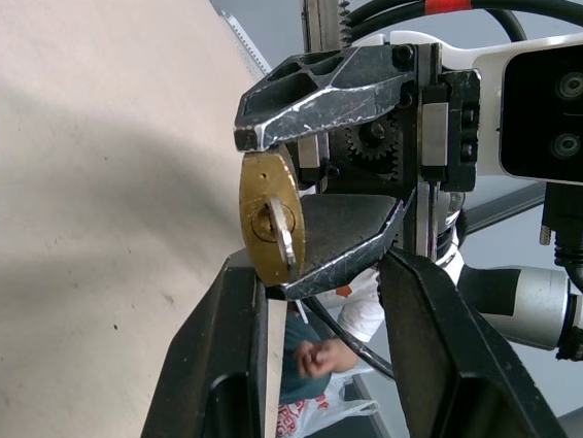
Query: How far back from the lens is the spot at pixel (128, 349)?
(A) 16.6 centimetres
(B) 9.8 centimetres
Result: A
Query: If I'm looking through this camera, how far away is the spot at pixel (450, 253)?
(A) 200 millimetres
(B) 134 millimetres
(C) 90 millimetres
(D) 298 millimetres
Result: D
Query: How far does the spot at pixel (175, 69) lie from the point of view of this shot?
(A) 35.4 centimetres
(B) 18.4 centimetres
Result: A
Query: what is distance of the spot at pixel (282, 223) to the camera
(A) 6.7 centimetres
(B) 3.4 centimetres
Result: A
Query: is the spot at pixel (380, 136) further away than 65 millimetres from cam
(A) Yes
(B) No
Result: A
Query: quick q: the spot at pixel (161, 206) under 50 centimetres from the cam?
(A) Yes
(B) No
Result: A
